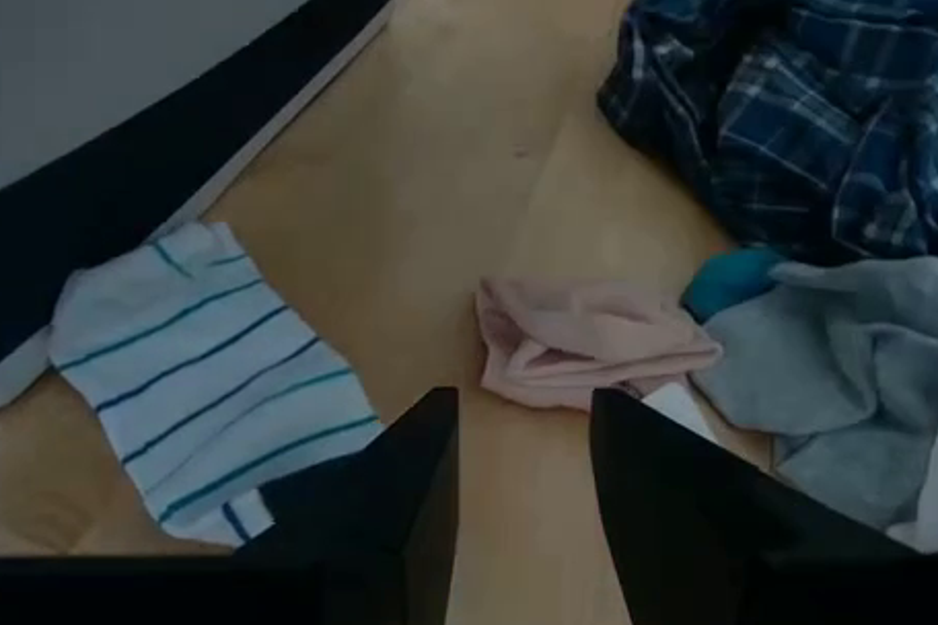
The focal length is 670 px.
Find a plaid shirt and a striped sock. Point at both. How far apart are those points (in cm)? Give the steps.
Plaid shirt: at (854, 75), depth ≈ 33.9 cm
Striped sock: at (206, 383), depth ≈ 23.8 cm
Difference in the image plane ≈ 32.7 cm
Depth difference = 33.9 - 23.8 = 10.1 cm
Distance = sqrt(difference in the image plane^2 + depth difference^2) = sqrt(32.7^2 + 10.1^2) = 34.2 cm
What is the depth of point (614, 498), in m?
0.093
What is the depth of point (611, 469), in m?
0.094
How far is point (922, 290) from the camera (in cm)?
24.1
